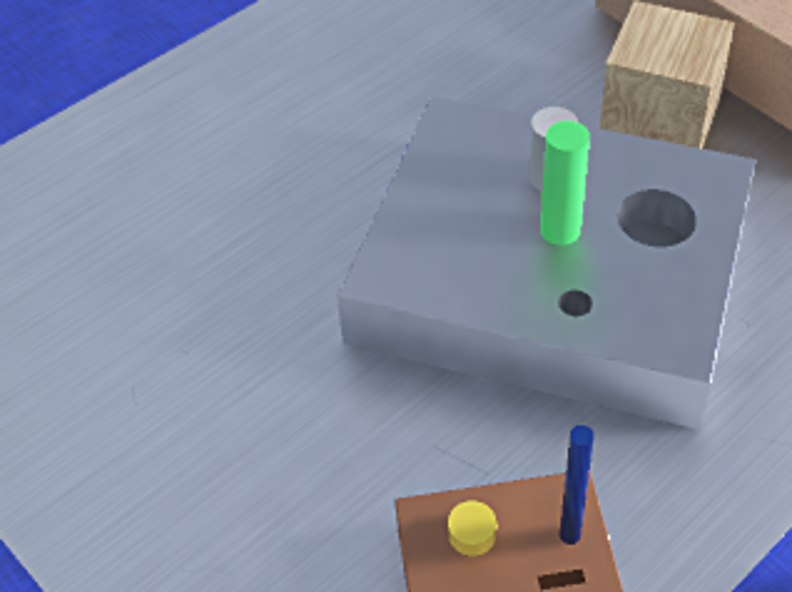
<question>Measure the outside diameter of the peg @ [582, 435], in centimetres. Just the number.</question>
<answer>0.7</answer>
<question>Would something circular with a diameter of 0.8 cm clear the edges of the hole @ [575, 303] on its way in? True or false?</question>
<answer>True</answer>
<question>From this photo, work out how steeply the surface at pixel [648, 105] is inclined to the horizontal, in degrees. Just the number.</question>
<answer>90</answer>
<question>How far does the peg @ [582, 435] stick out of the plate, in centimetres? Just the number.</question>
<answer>5.6</answer>
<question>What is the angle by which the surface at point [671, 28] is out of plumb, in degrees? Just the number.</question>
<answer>90</answer>
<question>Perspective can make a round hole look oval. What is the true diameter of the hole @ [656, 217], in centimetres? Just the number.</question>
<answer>2.9</answer>
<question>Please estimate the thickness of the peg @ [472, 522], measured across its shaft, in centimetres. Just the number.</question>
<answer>1.5</answer>
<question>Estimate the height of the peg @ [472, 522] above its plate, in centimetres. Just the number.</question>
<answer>0.7</answer>
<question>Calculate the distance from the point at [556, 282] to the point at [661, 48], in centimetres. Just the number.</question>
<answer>11.9</answer>
